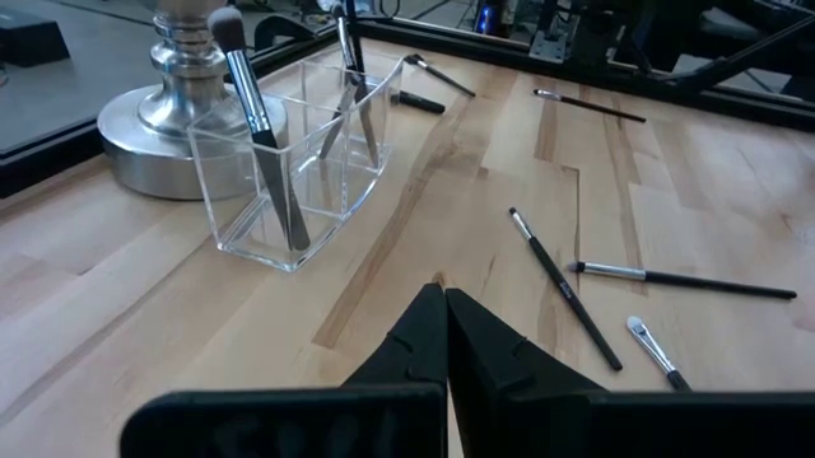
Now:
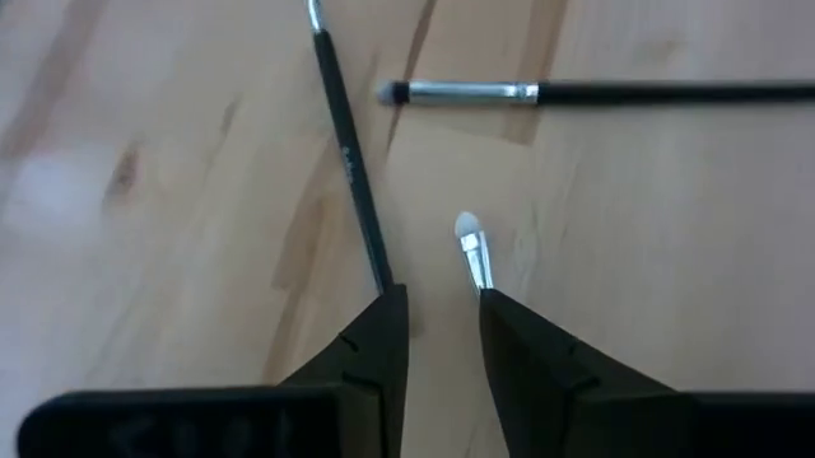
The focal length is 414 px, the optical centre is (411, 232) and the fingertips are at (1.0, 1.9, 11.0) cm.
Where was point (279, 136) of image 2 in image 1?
[521, 276]
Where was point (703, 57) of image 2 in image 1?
[710, 274]
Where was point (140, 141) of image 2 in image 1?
[444, 269]
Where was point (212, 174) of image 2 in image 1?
[489, 287]
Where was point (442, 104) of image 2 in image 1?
[599, 274]
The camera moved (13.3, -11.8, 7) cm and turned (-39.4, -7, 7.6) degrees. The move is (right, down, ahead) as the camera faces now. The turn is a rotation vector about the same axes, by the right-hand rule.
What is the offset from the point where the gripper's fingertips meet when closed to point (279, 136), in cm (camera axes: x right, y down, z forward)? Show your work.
Match in image 1: (521, 276)
Lens distortion: small
With the camera's turn undone = (521, 276) rotated by (39.4, 7, -7.6) degrees = (593, -71)
Shift in x = 593 - 279 = 314 px
Pixels from centre = 593 - 411 = 182 px
Depth = (focal length × move right - pixels from centre × move ahead) / shift = (414 × 13.3 - 182 × 7) / 314 = (5506.2 - 1274) / 314 = 4232.2 / 314 = 13.5 cm
Right of the camera = (x - centre x) × depth / focal length = (279 - 411) × 13.5 / 414 = -4.3 cm
Down from the camera = (y - centre y) × depth / focal length = (136 - 232) × 13.5 / 414 = -3.1 cm
From the fingertips = (right, down, depth) - fingertips = (-4.3, -3.1, 13.5) - (1.0, 1.9, 11.0) = (-5.3, -5.0, 2.5) cm
Would closing now pinch that exact spot? no
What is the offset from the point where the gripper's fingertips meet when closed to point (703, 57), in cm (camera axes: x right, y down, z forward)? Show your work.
Match in image 1: (710, 274)
Lens distortion: small
With the camera's turn undone = (710, 274) rotated by (39.4, 7, -7.6) degrees = (871, -126)
Shift in y = -126 - 57 = -183 px
Pixels from centre = -126 - 232 = -358 px
Depth = (focal length × move down - pixels from centre × move ahead) / shift = (414 × (-11.8) - (-358) × 7) / (-183) = (-4885.2 - (-2506)) / (-183) = -2379.2 / (-183) = 13.0 cm
Right of the camera ≈ 9.3 cm
Down from the camera ≈ -5.6 cm
From the fingertips = (right, down, depth) - fingertips = (9.3, -5.6, 13.0) - (1.0, 1.9, 11.0) = (8.3, -7.5, 2.0) cm
Would closing now pinch that exact spot? no
